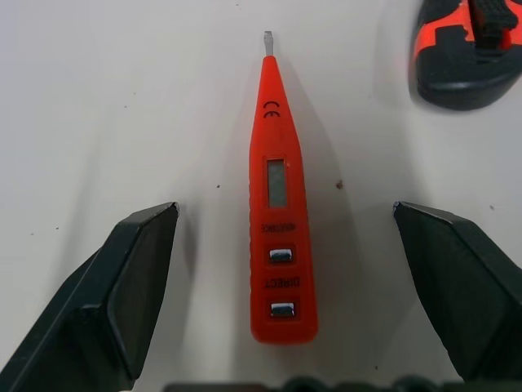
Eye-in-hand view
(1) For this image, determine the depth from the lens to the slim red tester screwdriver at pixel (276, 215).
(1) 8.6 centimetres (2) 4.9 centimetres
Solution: 1
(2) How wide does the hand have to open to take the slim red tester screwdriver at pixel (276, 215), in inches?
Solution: 0.6 inches
